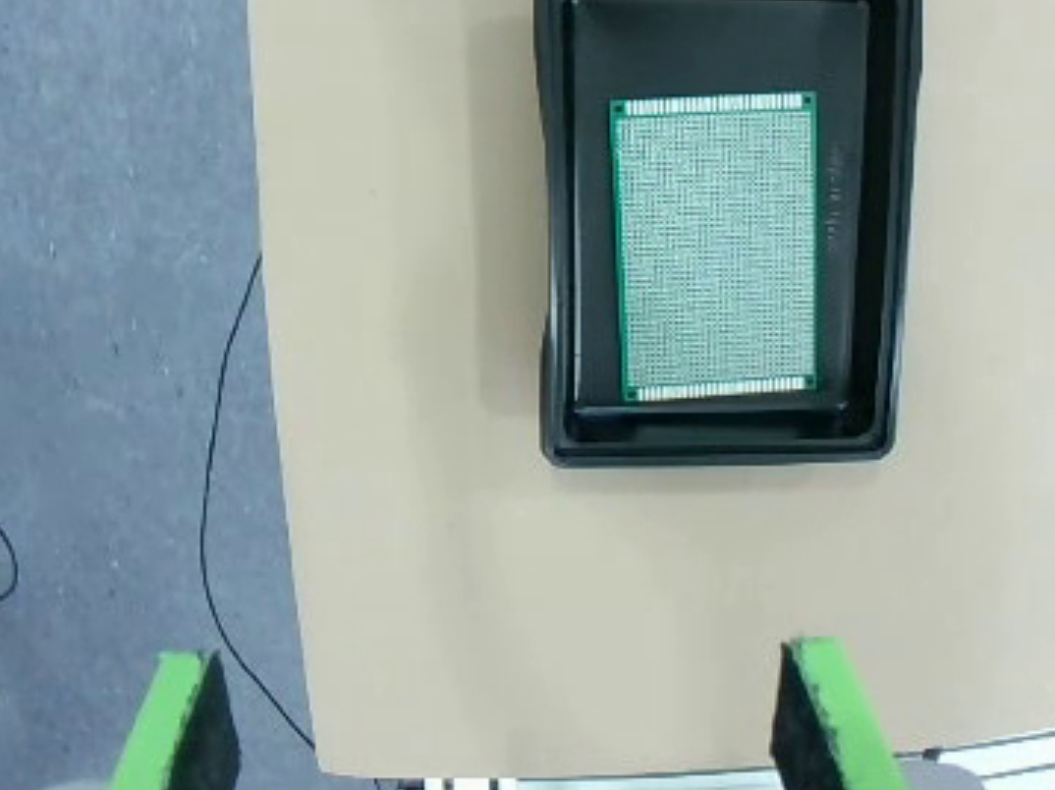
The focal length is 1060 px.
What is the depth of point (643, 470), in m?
0.43
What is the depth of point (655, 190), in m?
0.40
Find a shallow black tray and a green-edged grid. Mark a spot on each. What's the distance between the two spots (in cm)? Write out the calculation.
Shallow black tray: pixel (632, 22), depth ≈ 38.1 cm
Green-edged grid: pixel (717, 169), depth ≈ 39.7 cm
Gap in the image plane ≈ 6.3 cm
Depth gap = 39.7 - 38.1 = 1.6 cm
Total distance = sqrt(gap in the image plane^2 + depth gap^2) = sqrt(6.3^2 + 1.6^2) = 6.5 cm
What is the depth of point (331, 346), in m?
0.42
